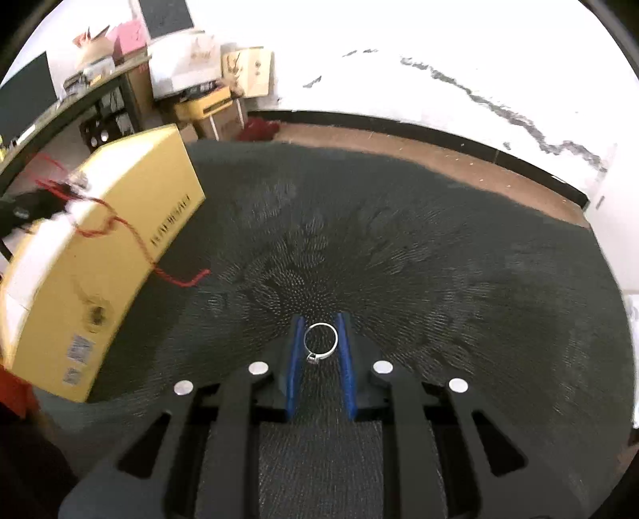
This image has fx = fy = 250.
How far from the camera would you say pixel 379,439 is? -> About 13.4cm
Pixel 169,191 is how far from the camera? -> About 22.2cm
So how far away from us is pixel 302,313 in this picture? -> About 19.6cm
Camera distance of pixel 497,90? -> About 79.1cm
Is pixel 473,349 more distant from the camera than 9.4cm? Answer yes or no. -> Yes
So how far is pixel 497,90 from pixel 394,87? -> About 59.4cm
